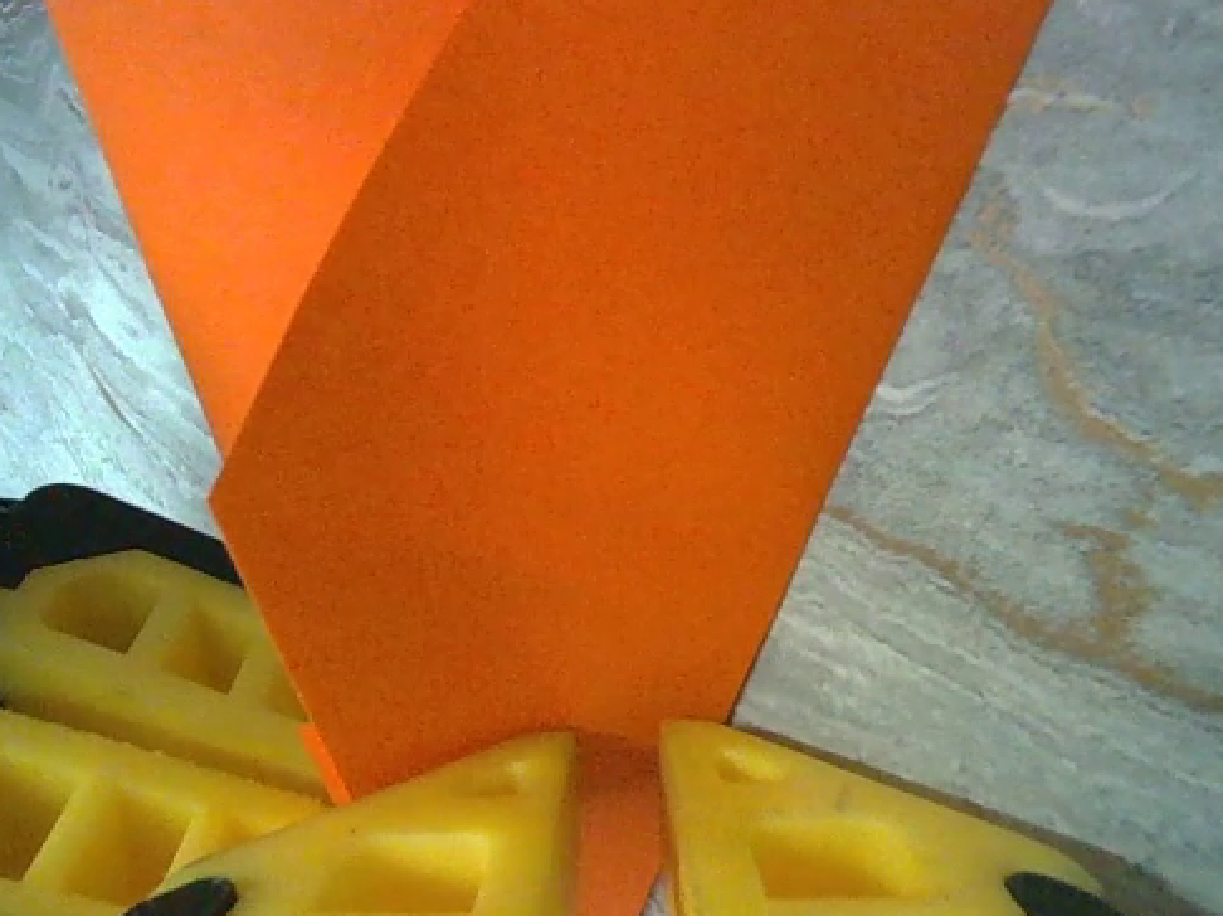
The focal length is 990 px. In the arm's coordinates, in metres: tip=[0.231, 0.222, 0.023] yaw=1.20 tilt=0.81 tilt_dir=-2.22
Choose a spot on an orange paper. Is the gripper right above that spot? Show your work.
Orange paper: at (542, 129)
Going straight down, the gripper lands at: (621, 773)
Gap right in the image ≈ 0.001 m
Gap up in the image ≈ 0.059 m
Image right, in the arm's axes = (cos(yaw), sin(yaw)) = (cos(1.20), sin(1.20)) = (0.362, 0.932)
Image up, in the arm's axes = (-sin(yaw), cos(yaw)) = (-0.932, 0.362)
Move = gap right × image right + gap up × image up = 0.001 × (0.362, 0.932) + 0.059 × (-0.932, 0.362) = (-0.055, 0.022) m
Goal = tip + move = (0.231, 0.222) + (-0.055, 0.022) = (0.176, 0.244) m
Length of the move = √((-0.055)² + 0.022²) = 0.059 m
Lined up (within 0.02 m)? 0.059 ≥ 0.02, so no
